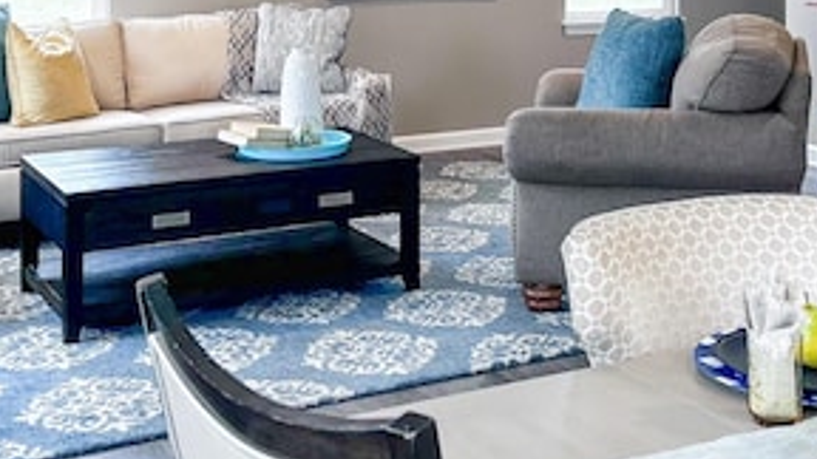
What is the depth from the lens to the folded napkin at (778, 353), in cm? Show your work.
Edges: (774, 280), (777, 425)
Real size across the line of sight: about 17.7 cm
Size in pixels = sqrt((777 - 774)^2 + (425 - 280)^2) = 145 px
Focal length: about 1460 px
Depth = focal length * real size / size in pixels = 1460 * 17.7 / 145 = 178.2 cm
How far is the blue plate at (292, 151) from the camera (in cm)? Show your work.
Edges: (234, 156), (352, 139)
Real size across the line of sight: about 41.2 cm
Size in pixels = sqrt((352 - 234)^2 + (156 - 139)^2) = 119 px
Depth = focal length * real size / size in pixels = 1460 * 41.2 / 119 = 505.5 cm
